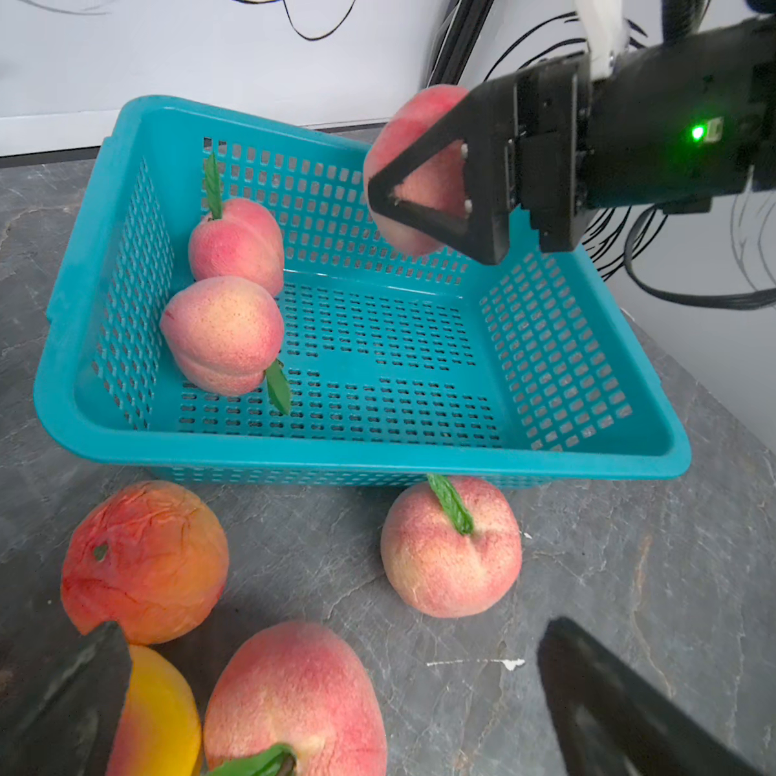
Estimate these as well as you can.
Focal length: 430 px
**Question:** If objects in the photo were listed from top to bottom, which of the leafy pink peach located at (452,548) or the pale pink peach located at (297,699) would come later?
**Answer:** the pale pink peach

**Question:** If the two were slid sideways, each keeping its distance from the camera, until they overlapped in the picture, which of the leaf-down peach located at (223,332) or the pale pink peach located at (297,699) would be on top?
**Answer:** the pale pink peach

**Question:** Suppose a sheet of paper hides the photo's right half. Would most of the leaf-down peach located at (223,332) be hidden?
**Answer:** no

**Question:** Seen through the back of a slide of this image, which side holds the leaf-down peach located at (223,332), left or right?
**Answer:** right

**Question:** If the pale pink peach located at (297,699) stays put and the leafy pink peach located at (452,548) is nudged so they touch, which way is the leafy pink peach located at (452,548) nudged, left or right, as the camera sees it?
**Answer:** left

